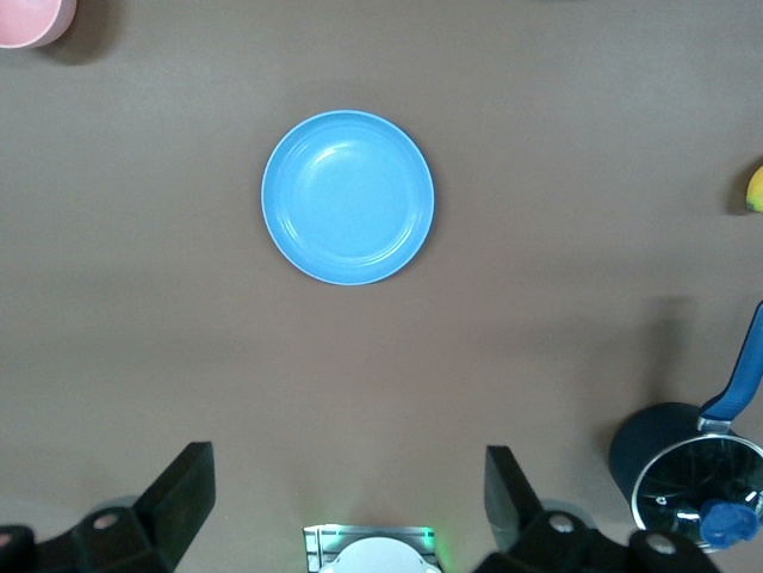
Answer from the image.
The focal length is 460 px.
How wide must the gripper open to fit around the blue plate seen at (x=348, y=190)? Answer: about 19.7 centimeters
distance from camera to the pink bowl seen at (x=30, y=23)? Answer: about 50.5 centimeters
